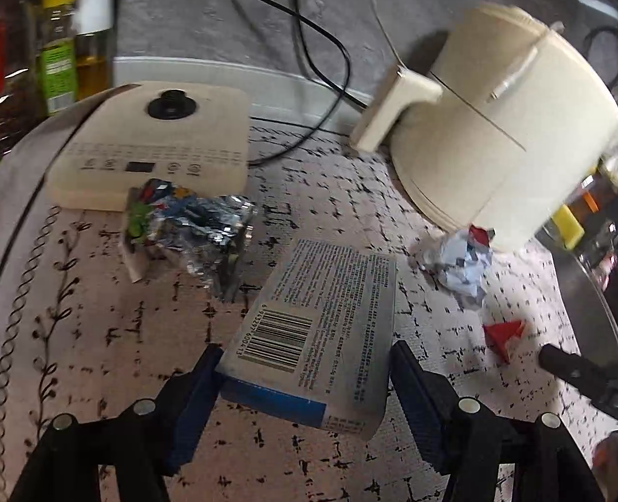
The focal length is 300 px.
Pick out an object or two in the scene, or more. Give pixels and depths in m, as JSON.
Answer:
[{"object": "crumpled foil snack bag", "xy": [191, 229], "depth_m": 0.184}, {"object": "crumpled paper ball", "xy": [459, 263], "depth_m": 0.232}, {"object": "red torn wrapper", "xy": [503, 338], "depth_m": 0.223}, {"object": "barcode", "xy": [278, 338], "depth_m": 0.112}, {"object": "cream induction cooker", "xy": [153, 150], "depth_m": 0.221}]

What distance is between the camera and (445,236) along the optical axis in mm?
254

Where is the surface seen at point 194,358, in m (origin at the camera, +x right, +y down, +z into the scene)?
(-0.066, 0.061, 0.159)

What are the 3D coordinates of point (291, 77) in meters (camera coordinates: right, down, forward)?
(-0.022, -0.237, 0.366)

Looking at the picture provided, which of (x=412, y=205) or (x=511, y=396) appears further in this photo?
(x=412, y=205)

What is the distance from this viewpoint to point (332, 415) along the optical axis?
0.305 ft

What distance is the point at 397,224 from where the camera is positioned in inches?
11.81

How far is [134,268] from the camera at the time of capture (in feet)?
0.569

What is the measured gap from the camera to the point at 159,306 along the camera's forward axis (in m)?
0.172

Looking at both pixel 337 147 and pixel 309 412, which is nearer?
pixel 309 412

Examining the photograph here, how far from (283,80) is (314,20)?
97 millimetres

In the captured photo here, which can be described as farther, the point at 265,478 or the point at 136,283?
the point at 136,283

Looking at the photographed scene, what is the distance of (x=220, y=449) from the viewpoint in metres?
0.130

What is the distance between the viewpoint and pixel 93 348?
0.455 ft

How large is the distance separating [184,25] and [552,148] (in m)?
0.439

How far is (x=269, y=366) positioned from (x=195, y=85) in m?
0.356

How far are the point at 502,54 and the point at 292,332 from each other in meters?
0.288

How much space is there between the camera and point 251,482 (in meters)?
0.123
